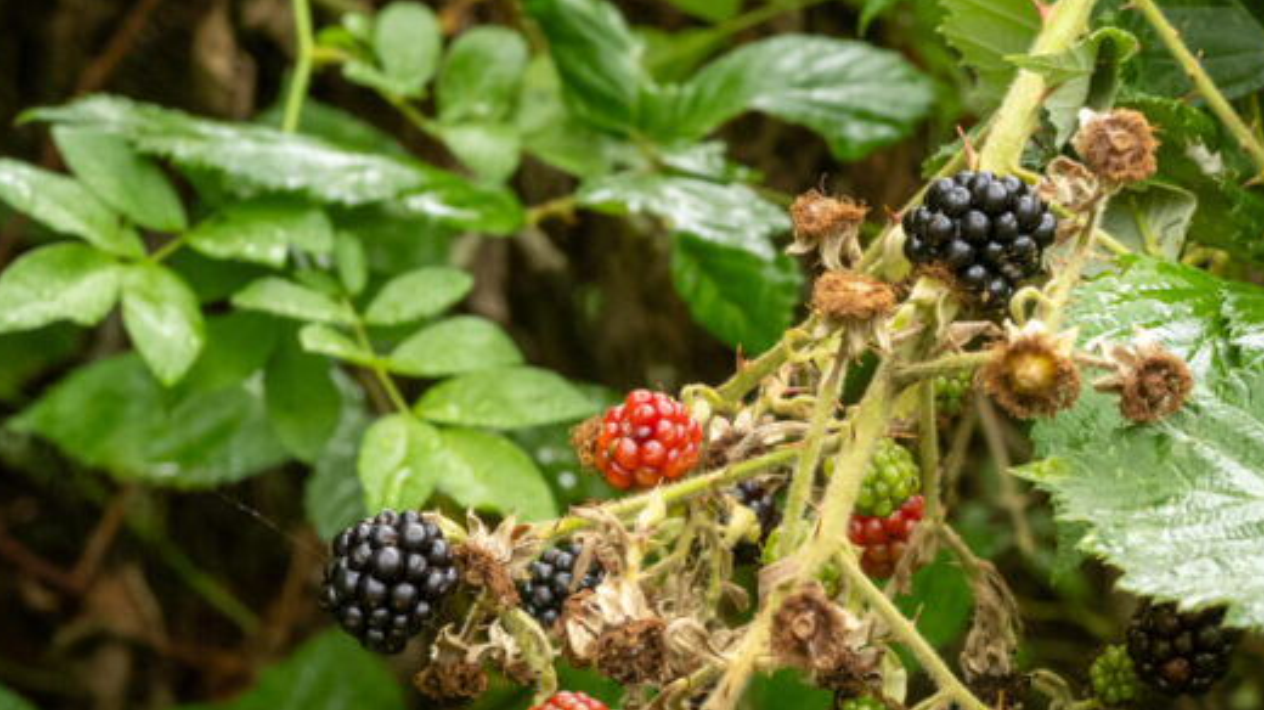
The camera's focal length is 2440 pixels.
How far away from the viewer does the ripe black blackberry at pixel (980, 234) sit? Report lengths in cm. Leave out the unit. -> 30.7
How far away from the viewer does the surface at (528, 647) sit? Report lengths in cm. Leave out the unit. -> 32.8
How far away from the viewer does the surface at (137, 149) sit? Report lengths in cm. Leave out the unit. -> 50.6
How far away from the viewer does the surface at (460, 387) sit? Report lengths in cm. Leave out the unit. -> 47.9
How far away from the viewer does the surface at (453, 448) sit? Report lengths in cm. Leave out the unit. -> 46.6
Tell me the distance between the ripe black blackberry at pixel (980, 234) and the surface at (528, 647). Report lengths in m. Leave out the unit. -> 0.082
